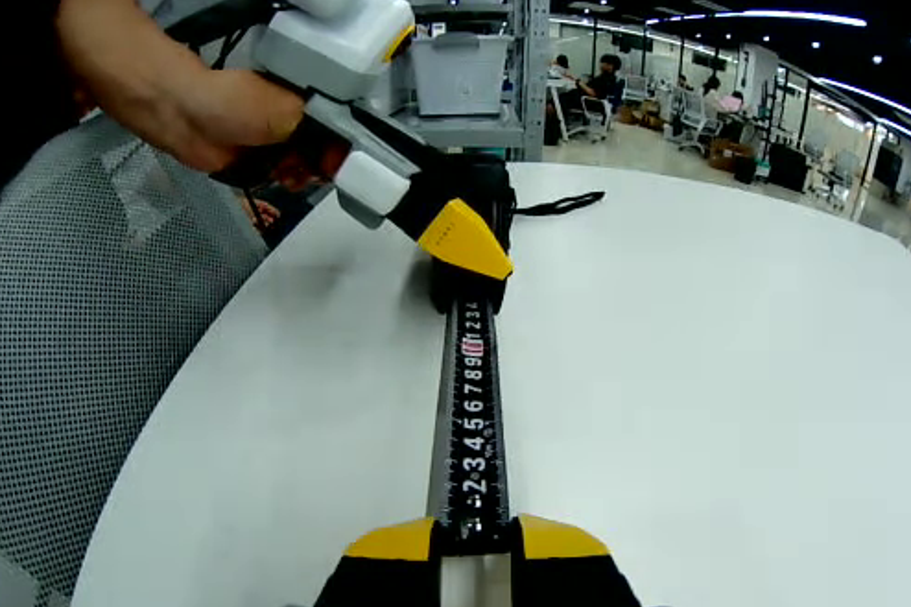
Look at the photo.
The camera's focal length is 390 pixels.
Width of the numbered blade at (467, 486) greater than 5.4 cm? Answer: No
